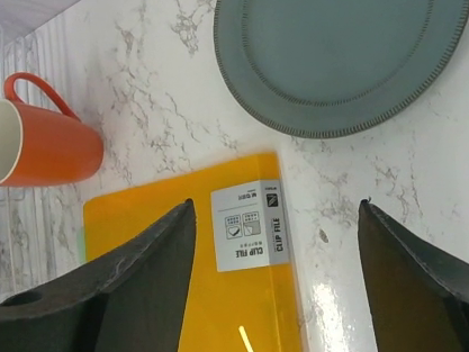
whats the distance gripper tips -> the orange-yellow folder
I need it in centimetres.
about 24.7 centimetres

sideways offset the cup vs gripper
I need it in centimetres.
left 22.5 centimetres

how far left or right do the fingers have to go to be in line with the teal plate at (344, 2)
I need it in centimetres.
right 5.6 centimetres

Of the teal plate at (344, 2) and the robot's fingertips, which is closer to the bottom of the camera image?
the robot's fingertips

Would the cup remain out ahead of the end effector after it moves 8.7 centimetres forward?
yes

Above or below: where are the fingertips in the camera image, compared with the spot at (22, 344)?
above

